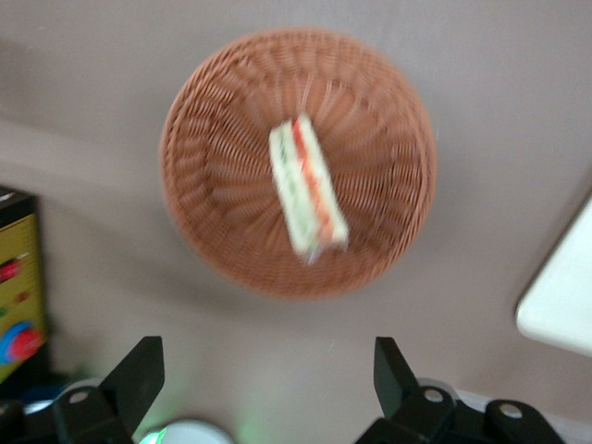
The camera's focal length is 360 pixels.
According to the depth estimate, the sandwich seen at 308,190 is 13.4 in from the camera.
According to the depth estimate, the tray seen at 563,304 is 18.2 in from the camera.
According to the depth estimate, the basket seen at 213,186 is 17.3 in from the camera.
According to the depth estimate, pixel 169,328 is 21.8 in from the camera.
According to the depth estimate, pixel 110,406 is 4.2 in from the camera.
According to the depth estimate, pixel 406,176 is 15.5 in from the camera.
